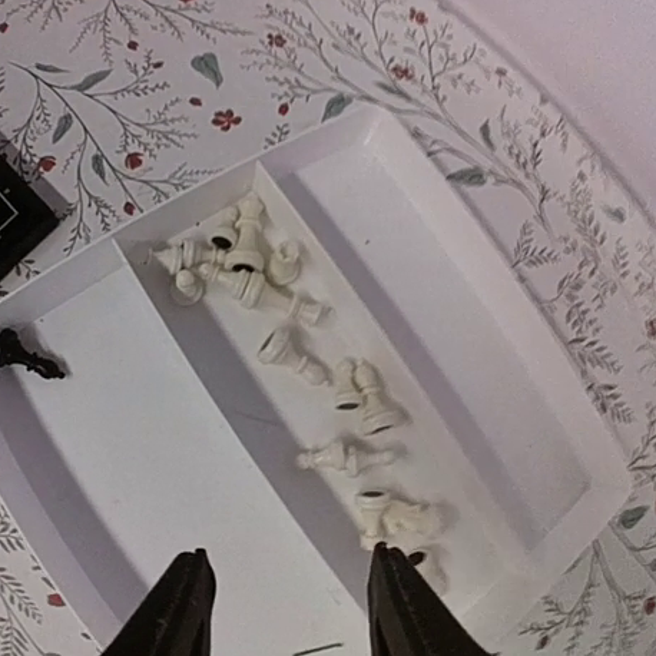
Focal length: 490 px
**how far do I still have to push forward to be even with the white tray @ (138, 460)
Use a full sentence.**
Looking down the gripper's axis, the fingertips are behind the white tray by 107 mm.

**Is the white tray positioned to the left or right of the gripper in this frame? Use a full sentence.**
Aligning the TCP with the white tray requires a shift to the left.

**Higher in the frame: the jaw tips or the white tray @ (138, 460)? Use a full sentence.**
In the frame, the white tray @ (138, 460) appears higher than the jaw tips.

